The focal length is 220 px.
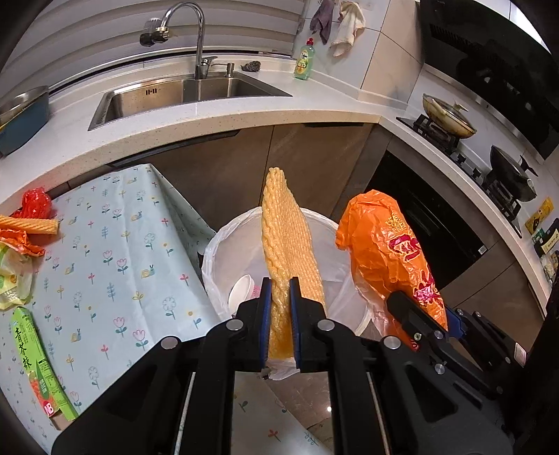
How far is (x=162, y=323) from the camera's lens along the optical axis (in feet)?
0.611

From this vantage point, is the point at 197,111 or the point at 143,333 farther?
the point at 197,111

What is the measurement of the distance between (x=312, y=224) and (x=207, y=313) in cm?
23.4

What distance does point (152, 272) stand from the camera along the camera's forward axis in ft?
0.722

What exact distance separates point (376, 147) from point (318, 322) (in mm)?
904

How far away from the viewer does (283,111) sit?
468 millimetres

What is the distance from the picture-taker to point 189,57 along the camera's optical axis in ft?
2.059

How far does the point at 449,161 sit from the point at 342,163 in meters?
0.450

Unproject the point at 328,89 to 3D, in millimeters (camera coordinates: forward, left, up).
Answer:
(789, -212, 604)

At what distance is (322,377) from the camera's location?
77.6cm

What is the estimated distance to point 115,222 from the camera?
250 millimetres

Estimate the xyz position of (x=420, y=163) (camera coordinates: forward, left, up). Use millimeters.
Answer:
(666, -534, 243)

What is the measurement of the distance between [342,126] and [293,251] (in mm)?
637

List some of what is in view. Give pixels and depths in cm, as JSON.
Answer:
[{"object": "tablecloth", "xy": [115, 266], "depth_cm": 21.0}]

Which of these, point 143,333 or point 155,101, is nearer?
point 143,333

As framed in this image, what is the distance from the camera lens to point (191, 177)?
471mm

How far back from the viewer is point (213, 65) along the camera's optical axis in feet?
2.197

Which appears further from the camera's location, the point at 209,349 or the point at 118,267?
the point at 118,267
